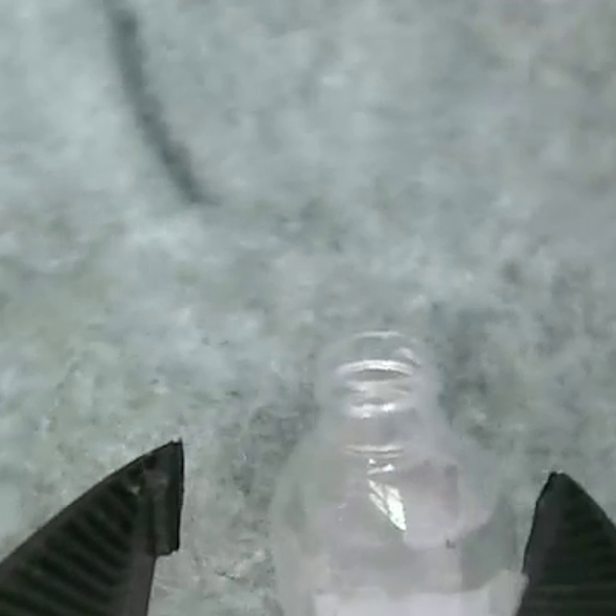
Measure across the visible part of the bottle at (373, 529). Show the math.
Physical size ≈ 4.9 cm
Endpoints: (271, 529), (515, 529)
Size in pixels = 515 - 271 = 244 px
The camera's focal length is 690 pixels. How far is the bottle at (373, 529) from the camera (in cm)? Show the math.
Distance = focal length * physical size / size in pixels = 690 * 4.9 / 244 = 13.9 cm
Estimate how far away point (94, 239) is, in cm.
12.2
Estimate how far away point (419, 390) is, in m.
0.134
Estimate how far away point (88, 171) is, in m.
0.117
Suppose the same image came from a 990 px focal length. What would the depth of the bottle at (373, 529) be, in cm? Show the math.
Distance = focal length * physical size / size in pixels = 990 * 4.9 / 244 = 19.9 cm
